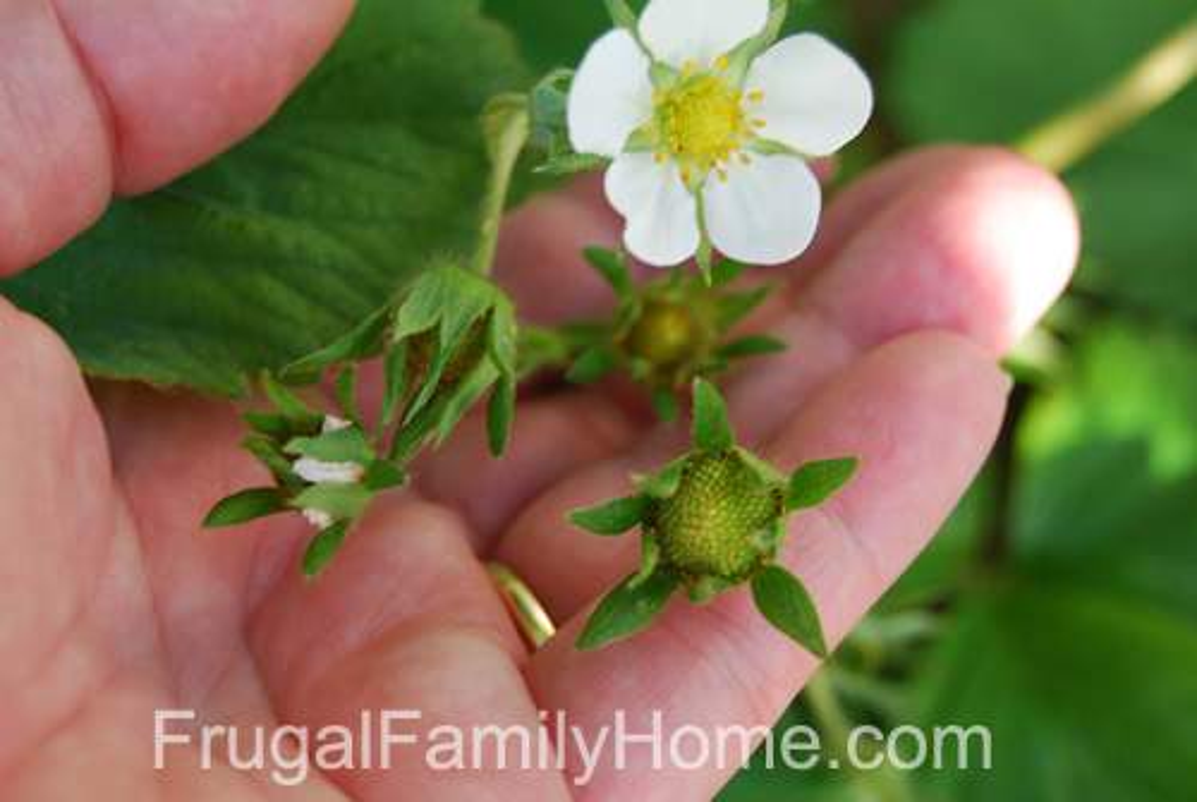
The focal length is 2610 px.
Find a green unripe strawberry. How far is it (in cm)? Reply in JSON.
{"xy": [712, 532], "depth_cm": 16.4}
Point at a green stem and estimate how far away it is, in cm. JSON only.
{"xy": [501, 168], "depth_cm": 17.8}
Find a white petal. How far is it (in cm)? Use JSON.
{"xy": [609, 96], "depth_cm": 16.0}
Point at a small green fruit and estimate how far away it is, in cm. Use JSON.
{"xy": [717, 520], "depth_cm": 16.4}
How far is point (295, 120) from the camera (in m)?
0.19
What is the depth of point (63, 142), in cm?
16.5
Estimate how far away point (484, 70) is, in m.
0.19
